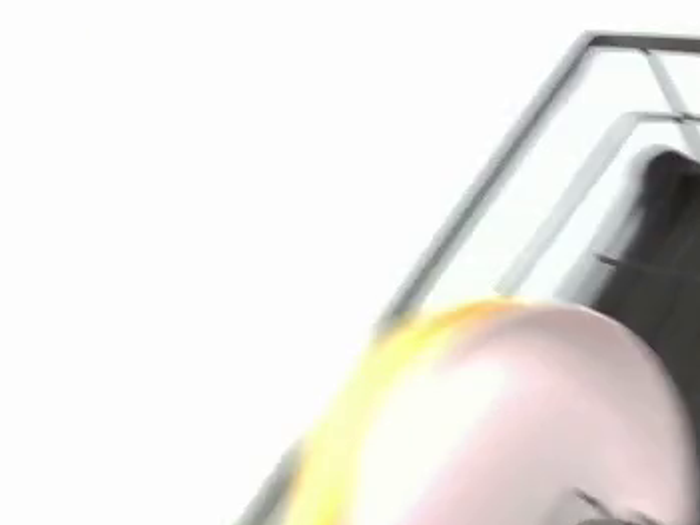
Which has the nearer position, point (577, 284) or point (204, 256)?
point (204, 256)

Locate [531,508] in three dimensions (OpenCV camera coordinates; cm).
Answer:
(8.3, 11.3, 56.0)

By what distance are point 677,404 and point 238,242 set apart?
0.719 ft

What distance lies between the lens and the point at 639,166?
686 mm

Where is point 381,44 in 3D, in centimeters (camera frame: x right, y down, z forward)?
(1.5, -10.2, 57.4)

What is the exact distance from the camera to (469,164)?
621 mm

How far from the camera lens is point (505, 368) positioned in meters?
0.545

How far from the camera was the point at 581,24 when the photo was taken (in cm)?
64.6

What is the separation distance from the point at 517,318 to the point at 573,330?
3.1 centimetres

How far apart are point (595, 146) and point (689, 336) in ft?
0.374

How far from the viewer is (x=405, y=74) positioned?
587 mm

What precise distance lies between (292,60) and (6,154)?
140 mm

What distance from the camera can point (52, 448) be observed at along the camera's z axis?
1.673ft

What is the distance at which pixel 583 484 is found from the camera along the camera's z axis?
0.571 metres

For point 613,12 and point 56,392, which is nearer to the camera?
point 56,392

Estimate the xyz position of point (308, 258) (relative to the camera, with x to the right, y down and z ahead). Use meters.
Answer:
(-0.020, -0.002, 0.572)

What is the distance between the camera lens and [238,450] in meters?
0.569

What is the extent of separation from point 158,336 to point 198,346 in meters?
0.022

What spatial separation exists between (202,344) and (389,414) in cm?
9.4

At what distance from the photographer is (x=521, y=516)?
1.826ft
